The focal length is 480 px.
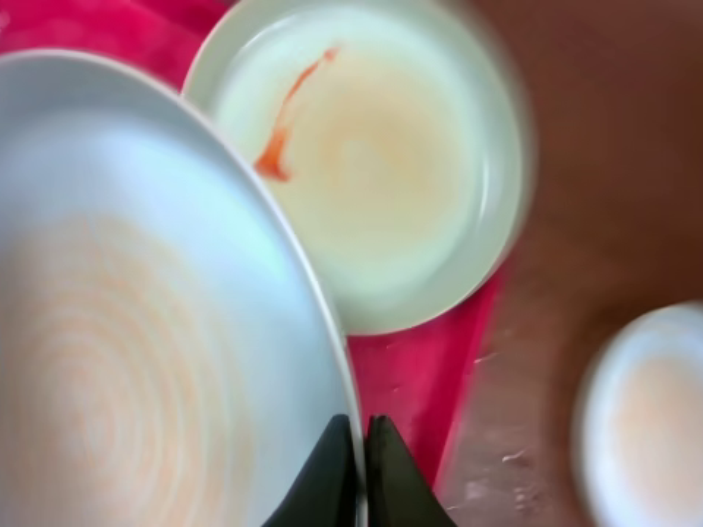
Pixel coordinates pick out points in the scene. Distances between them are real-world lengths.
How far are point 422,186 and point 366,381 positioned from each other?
0.11 m

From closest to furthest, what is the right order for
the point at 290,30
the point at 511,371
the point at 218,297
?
the point at 218,297 < the point at 290,30 < the point at 511,371

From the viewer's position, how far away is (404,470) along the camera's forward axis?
0.07 m

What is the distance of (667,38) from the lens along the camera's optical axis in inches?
14.31

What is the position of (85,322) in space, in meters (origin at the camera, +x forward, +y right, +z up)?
(0.130, -0.072, -0.016)

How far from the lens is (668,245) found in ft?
1.11

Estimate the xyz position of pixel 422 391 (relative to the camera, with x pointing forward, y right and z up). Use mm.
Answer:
(264, 40, -71)

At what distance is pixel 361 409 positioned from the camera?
25.2 centimetres

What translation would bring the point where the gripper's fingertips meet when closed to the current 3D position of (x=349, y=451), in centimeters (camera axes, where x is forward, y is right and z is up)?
(-1.6, -0.2, 0.3)

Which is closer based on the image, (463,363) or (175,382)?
(175,382)

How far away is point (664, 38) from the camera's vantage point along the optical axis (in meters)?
0.36

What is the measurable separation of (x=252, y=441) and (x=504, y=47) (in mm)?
296

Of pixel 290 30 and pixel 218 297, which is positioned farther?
pixel 290 30

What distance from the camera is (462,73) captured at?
26.6cm

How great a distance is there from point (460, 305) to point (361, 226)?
0.07m

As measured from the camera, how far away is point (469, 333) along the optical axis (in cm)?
27.6

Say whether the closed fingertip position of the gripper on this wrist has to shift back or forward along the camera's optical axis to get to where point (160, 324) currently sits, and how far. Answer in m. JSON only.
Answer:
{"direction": "forward", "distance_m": 0.030}

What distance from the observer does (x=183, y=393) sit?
0.13 metres

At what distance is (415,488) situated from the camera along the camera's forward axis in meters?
0.06

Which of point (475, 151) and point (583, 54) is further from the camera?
point (583, 54)

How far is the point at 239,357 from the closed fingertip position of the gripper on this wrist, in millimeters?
41

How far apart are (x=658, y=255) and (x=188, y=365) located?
338mm

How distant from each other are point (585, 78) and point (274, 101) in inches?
9.00

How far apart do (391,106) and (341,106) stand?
0.03 meters

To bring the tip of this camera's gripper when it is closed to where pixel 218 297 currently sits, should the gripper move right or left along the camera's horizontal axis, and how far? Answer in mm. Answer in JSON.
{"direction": "left", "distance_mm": 35}

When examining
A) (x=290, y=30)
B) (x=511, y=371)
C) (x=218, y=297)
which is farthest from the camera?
(x=511, y=371)

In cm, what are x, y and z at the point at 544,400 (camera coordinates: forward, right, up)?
(29.1, 11.9, -8.5)
